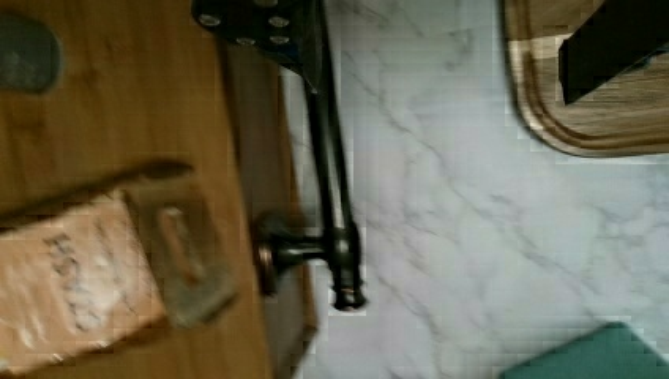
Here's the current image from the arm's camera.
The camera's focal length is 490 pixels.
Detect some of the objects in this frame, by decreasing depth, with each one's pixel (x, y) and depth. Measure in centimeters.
1. wooden tray: [628, 114]; 34.2 cm
2. wooden drawer: [139, 82]; 27.5 cm
3. gray plastic object: [30, 54]; 25.8 cm

